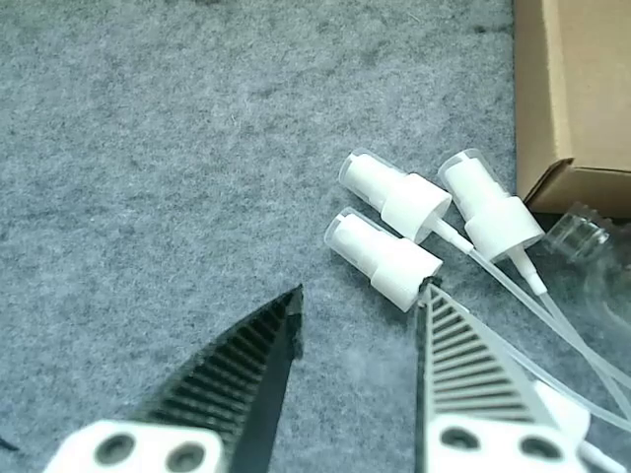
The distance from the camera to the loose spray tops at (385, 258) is 157 mm.
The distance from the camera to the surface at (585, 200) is 158 mm.
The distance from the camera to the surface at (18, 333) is 190 mm.
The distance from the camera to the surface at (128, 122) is 214 mm.
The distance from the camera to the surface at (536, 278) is 160 mm.
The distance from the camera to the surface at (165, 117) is 212 mm.
